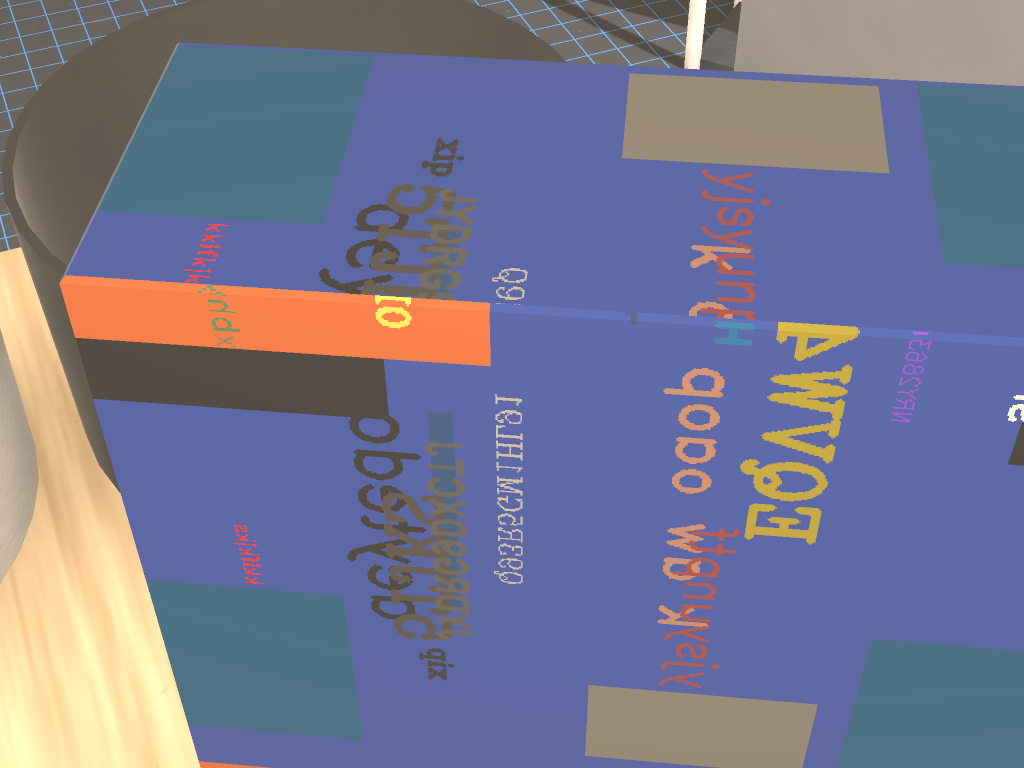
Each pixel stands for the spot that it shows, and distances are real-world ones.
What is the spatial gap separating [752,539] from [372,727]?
0.282ft

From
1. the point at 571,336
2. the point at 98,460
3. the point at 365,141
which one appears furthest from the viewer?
the point at 98,460

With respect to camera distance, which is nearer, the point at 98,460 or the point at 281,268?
the point at 281,268

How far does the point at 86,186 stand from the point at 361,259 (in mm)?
304

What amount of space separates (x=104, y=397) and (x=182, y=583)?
43 mm

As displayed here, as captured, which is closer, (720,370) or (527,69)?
(720,370)

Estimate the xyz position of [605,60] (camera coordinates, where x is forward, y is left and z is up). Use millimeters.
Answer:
(1825, -115, 398)

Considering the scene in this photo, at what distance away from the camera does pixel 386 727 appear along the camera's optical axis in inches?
10.46

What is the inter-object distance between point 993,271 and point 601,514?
65 millimetres

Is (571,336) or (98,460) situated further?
(98,460)

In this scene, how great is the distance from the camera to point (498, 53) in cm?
48.0

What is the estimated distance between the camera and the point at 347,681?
10.10 inches

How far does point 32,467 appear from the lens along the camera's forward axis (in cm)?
45.4

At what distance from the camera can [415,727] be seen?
26.5 centimetres

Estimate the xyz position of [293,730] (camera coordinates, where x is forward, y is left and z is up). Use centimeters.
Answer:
(27.0, 4.0, -6.3)

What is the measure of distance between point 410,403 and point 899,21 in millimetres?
364

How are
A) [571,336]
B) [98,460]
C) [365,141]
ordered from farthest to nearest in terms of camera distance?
1. [98,460]
2. [365,141]
3. [571,336]

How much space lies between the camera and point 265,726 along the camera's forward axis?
0.27 m

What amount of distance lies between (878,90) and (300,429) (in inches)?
3.99

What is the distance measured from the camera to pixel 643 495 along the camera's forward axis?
0.704 ft

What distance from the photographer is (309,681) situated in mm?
258

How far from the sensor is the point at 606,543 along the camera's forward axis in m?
0.22

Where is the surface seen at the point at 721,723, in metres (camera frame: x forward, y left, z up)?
(0.254, -0.036, -0.058)
